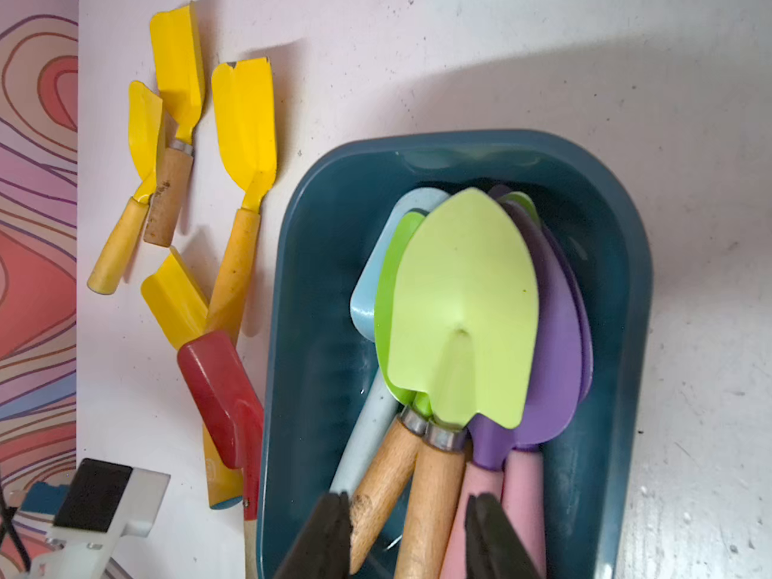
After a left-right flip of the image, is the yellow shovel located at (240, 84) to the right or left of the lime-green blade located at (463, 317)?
right
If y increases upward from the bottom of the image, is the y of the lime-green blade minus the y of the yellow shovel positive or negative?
negative
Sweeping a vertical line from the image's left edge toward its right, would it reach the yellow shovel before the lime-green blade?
yes
